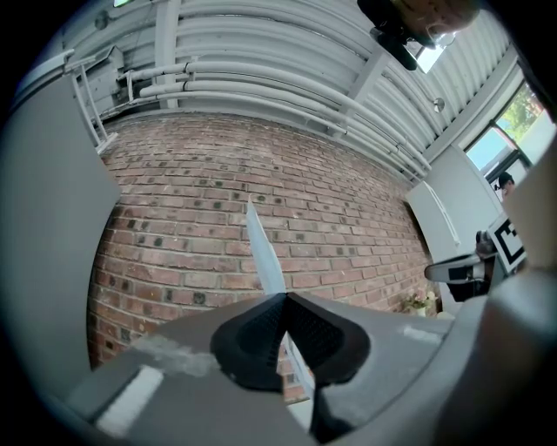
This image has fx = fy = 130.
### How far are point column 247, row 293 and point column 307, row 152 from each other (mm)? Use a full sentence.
Measured in 3D, the distance from point column 247, row 293 to point column 307, row 152 is 965 mm.

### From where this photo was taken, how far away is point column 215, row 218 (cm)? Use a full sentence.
From the lens, point column 215, row 218 is about 47.1 cm away.

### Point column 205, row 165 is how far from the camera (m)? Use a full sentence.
Along the camera's viewing axis, point column 205, row 165 is 0.573 m out.

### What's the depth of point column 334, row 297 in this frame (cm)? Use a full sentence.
The distance between the lens and point column 334, row 297 is 46.1 cm.

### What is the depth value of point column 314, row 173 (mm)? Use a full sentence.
Point column 314, row 173 has a depth from the camera of 778 mm.

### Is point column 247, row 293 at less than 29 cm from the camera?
No.

